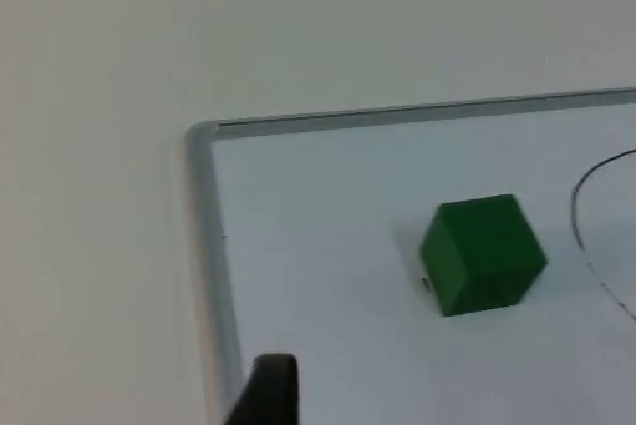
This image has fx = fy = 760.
Set the gripper width for the green cube at (483, 254): how wide is it? Roughly is fine.
Answer: 0.07 meters
What's the camera's distance to the green cube at (483, 254)? Roughly is fine.
Answer: 0.43 meters
